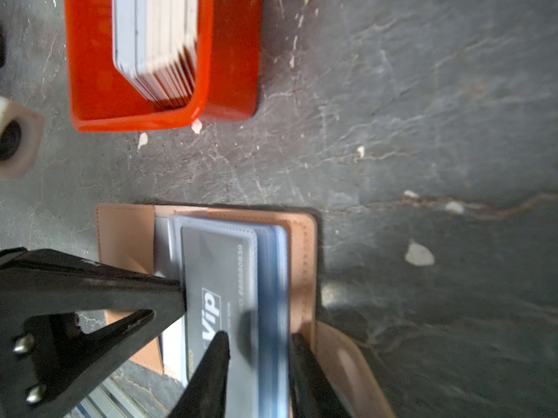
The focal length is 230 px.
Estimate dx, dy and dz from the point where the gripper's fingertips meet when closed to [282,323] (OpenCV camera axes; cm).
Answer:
(1.0, -0.6, 0.4)

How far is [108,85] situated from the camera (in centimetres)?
11.2

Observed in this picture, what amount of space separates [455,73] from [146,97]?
121mm

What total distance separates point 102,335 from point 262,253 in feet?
0.33

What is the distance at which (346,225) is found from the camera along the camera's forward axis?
0.09 metres

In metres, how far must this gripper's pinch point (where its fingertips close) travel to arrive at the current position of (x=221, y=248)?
0.04

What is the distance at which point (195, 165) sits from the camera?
0.411 feet

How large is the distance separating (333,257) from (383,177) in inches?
1.30

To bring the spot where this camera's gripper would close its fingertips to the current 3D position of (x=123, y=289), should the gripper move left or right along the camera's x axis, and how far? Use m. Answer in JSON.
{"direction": "left", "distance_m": 0.064}

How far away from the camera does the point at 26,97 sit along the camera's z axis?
252 millimetres

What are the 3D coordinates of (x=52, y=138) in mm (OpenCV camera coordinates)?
(-234, -69, 222)

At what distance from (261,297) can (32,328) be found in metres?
0.09

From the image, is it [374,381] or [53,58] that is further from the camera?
[53,58]

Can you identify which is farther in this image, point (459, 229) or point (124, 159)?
point (124, 159)

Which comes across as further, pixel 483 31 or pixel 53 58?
pixel 53 58

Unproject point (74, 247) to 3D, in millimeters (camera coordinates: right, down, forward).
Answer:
(-202, 36, 215)

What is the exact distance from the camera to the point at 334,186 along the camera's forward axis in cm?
9.1

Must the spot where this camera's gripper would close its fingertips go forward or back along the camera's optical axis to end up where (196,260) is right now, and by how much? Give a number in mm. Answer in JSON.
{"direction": "forward", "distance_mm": 21}

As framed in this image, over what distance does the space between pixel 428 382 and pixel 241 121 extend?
117 mm

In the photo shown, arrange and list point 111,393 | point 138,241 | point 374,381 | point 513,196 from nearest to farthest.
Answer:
point 513,196 → point 374,381 → point 138,241 → point 111,393

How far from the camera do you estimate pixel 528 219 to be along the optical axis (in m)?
0.07

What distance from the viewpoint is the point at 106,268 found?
0.12 meters

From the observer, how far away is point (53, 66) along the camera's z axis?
20.7 cm

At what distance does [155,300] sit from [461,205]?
131mm

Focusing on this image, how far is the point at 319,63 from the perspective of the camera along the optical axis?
0.09 m

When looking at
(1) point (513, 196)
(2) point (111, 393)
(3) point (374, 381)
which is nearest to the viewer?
(1) point (513, 196)

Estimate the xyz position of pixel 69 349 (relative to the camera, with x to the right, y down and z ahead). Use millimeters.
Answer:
(-107, 67, 110)
